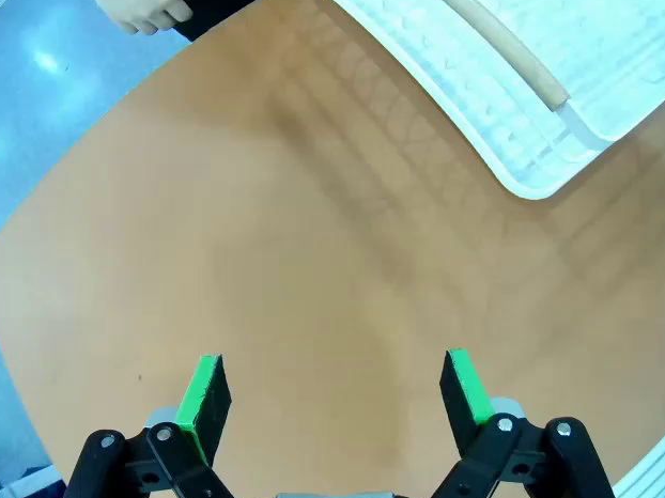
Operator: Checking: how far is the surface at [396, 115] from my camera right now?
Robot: ~309 mm
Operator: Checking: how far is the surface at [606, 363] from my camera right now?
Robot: ~260 mm
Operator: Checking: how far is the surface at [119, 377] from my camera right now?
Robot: ~308 mm
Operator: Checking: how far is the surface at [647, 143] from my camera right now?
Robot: ~277 mm
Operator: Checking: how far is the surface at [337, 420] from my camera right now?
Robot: ~283 mm
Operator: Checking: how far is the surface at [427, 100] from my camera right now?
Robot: ~308 mm
